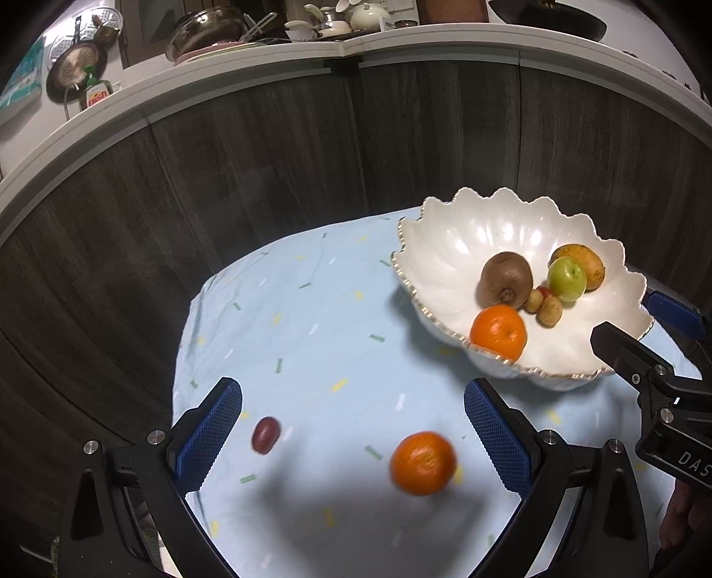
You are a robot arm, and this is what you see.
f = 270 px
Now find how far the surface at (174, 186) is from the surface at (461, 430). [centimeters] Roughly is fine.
About 49 cm.
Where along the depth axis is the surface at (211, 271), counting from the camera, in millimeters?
It's roughly 453 mm from the lens.
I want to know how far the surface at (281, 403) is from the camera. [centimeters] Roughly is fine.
That's 22 cm.
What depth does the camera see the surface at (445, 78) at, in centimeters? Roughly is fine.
36 cm from the camera.
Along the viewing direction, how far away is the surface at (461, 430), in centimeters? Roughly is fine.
19 cm, roughly.
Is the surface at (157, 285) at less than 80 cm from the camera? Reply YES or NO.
YES
